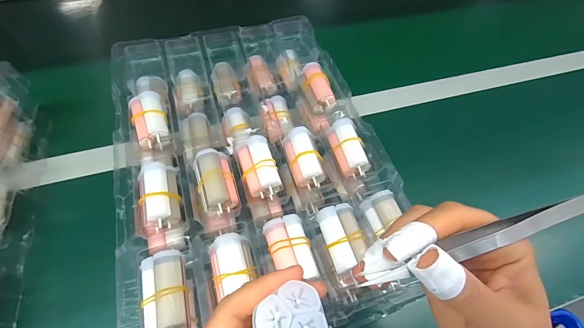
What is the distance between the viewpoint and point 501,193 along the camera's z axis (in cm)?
91.5

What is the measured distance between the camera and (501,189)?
0.913m

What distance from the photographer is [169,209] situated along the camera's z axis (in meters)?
0.286

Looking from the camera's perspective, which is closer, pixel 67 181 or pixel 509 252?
pixel 509 252

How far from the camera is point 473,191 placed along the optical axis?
1.000 m

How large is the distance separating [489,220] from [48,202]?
1.430 ft

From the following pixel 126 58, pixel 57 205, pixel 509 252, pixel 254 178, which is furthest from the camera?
pixel 126 58

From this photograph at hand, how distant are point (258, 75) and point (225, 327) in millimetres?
354

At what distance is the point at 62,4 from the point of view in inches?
38.27

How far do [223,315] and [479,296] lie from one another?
0.417 feet

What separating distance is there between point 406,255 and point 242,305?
0.295 feet

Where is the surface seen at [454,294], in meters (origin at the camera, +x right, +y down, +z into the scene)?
(0.077, 0.061, 0.143)

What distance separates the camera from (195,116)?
0.379m

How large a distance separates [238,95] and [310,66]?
0.109 m

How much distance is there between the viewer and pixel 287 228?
0.900 ft

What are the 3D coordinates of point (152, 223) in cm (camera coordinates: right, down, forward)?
(-12.9, 5.5, 28.1)

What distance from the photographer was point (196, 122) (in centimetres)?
37.6

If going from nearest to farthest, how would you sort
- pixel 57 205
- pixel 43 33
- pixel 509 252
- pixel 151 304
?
pixel 509 252
pixel 151 304
pixel 57 205
pixel 43 33

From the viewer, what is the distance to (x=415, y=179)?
1162mm

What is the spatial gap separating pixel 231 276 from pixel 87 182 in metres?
0.273

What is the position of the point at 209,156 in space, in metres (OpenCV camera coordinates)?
(-0.084, -0.008, 0.309)

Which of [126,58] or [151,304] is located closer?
[151,304]
